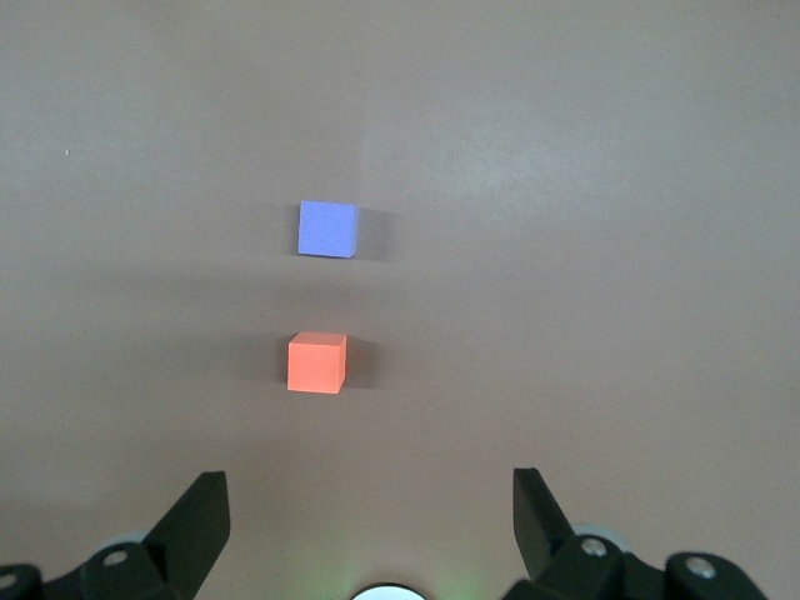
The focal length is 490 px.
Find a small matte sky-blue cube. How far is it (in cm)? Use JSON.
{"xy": [329, 224], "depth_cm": 55.1}
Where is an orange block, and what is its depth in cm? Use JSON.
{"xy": [318, 355], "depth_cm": 58.1}
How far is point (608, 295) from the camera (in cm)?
61.4
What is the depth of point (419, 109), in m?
0.581
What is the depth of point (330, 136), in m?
0.591
